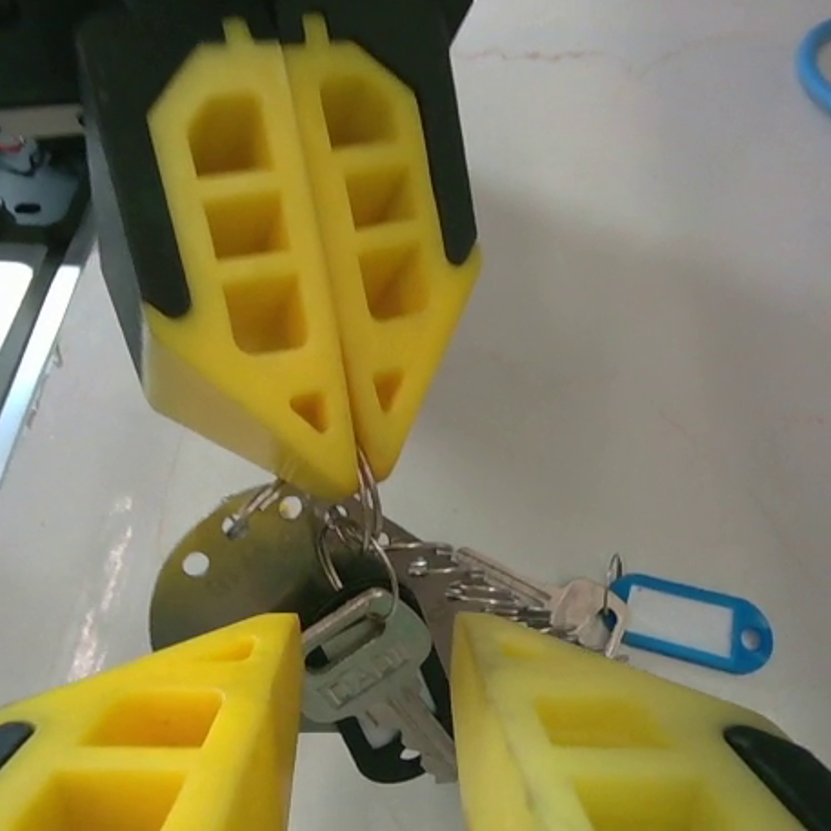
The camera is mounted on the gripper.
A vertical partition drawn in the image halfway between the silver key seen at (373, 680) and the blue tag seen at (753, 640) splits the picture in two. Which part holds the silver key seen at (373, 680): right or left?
left
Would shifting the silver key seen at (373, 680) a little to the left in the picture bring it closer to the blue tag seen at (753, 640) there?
no
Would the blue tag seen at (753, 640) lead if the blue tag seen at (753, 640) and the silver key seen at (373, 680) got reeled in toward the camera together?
no
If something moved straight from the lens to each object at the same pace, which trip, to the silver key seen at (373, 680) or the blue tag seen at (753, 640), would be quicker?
the silver key
